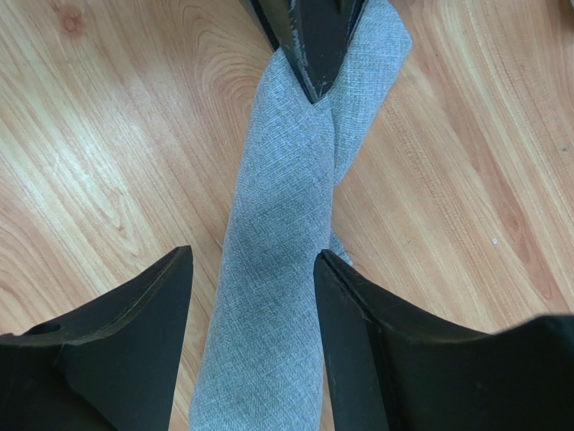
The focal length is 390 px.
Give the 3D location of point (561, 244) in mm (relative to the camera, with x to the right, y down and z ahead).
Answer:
(160, 17, 239)

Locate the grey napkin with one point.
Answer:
[284, 162]

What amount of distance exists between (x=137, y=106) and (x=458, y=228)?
0.603 ft

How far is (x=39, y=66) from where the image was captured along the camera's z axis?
0.170m

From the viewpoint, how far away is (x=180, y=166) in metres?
0.189

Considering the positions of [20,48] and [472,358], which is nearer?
[472,358]

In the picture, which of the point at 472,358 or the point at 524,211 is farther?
the point at 524,211

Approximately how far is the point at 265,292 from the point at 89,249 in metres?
0.099

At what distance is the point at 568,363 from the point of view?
0.035 metres

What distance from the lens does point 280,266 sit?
143 millimetres

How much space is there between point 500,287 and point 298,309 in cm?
14.6

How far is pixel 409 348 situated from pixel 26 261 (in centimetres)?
18.9

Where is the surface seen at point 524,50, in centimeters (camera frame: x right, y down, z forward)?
(12.9, -9.0, 22.0)

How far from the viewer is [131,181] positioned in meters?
0.185

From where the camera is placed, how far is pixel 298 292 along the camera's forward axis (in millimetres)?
148

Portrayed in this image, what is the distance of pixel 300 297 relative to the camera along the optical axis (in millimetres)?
149

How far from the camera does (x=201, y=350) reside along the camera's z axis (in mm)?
202

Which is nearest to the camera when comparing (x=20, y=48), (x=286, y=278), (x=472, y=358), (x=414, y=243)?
(x=472, y=358)
